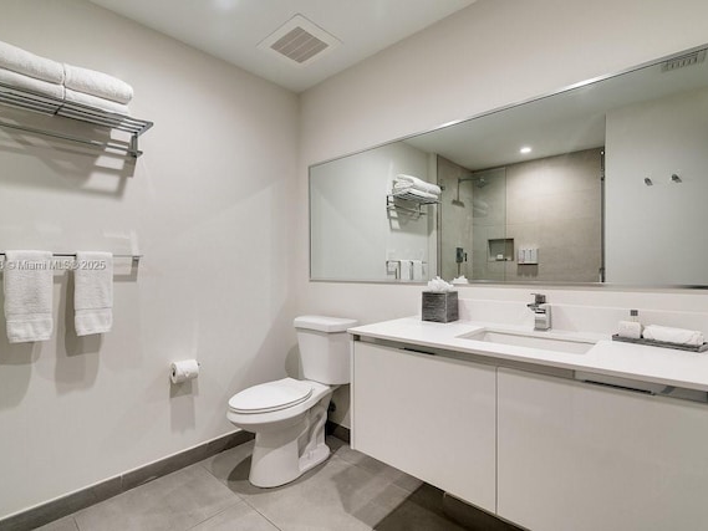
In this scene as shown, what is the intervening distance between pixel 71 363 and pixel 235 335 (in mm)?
842

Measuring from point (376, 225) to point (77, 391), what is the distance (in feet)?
5.73

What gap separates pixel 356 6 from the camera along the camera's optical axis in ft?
5.80

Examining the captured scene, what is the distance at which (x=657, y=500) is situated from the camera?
0.88 meters

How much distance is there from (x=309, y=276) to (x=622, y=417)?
195 cm

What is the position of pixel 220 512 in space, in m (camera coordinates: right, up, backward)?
(-0.61, -1.13, -1.63)

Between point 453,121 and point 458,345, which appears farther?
point 453,121

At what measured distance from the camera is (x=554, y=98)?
5.08 ft

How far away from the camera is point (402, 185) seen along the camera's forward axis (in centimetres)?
207

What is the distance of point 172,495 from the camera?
5.77 feet

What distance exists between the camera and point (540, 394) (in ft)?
3.45

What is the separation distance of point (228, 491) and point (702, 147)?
7.95 feet

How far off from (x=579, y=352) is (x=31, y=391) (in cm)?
224

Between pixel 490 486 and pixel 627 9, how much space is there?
177cm

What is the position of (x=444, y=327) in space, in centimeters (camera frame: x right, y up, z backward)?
(39, -27, -159)

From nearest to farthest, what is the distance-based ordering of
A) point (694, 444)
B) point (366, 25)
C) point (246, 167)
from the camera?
point (694, 444) < point (366, 25) < point (246, 167)

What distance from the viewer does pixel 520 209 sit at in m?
1.66

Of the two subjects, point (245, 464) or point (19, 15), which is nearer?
point (19, 15)

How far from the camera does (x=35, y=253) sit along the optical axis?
1473mm

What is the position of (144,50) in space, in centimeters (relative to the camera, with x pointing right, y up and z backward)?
(-110, 113, -188)

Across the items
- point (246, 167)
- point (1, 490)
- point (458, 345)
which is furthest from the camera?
point (246, 167)

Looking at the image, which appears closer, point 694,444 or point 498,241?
point 694,444

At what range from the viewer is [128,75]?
1817 millimetres
